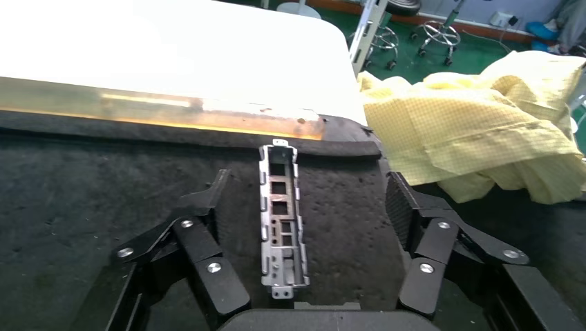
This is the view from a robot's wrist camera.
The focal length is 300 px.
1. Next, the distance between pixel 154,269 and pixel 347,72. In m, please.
0.441m.
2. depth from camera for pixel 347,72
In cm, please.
47.4cm.
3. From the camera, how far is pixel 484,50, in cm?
260.0cm.
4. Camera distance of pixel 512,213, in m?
0.457m.
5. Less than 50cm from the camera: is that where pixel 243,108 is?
Yes.
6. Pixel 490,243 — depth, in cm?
10.0cm.
